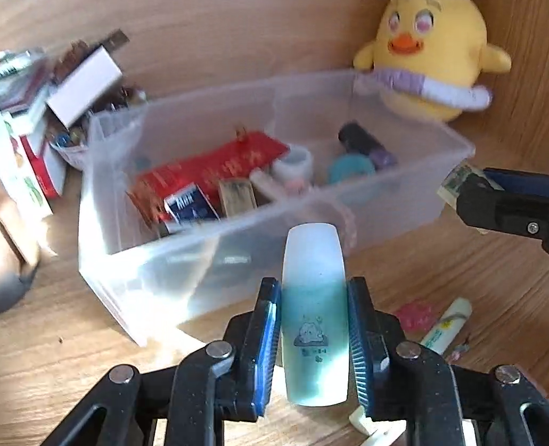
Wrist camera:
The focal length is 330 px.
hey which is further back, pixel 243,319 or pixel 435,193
Pixel 435,193
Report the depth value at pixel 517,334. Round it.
0.17 metres
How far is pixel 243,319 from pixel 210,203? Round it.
0.14 metres
